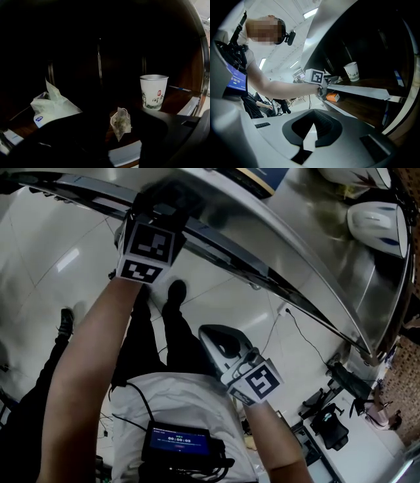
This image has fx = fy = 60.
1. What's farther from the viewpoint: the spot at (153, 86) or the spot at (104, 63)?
the spot at (104, 63)
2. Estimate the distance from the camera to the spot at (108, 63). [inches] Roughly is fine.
15in
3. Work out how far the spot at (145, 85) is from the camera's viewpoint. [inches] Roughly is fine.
5in
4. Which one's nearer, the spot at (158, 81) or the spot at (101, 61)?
the spot at (158, 81)
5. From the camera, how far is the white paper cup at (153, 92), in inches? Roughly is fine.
4in
